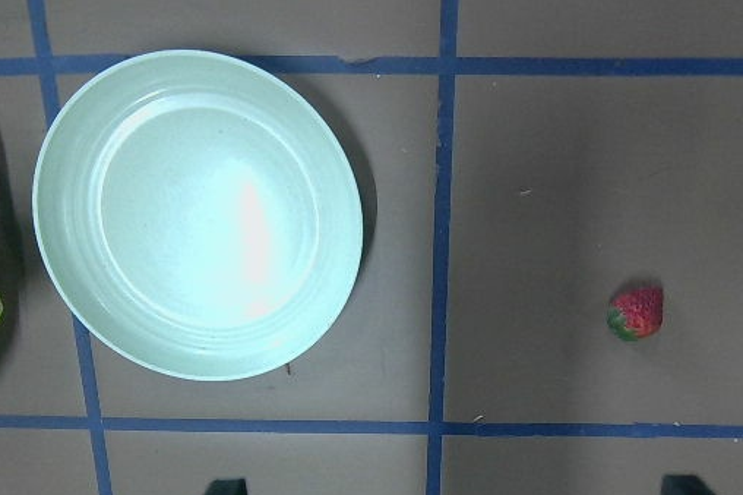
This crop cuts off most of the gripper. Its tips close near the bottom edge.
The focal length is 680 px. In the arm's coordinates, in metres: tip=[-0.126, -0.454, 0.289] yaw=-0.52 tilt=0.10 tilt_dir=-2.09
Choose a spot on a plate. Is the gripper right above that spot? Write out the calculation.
Plate: pixel (198, 213)
Where the gripper would land: (431, 250)
Offset right in the picture ≈ -0.143 m
Offset up in the picture ≈ 0.026 m
Picture right, in the arm's axes = (cos(yaw), sin(yaw)) = (cos(-0.52), sin(-0.52)) = (0.868, -0.497)
Picture up, in the arm's axes = (-sin(yaw), cos(yaw)) = (0.497, 0.868)
Move = offset right * picture right + offset up * picture up = -0.143 * (0.868, -0.497) + 0.026 * (0.497, 0.868) = (-0.111, 0.094) m
Goal = tip + move = (-0.126, -0.454) + (-0.111, 0.094) = (-0.237, -0.360) m
Length of the move = sqrt((-0.111)^2 + 0.094^2) = 0.145 m
Lined up (within 0.02 m)? 0.145 >= 0.02, so no
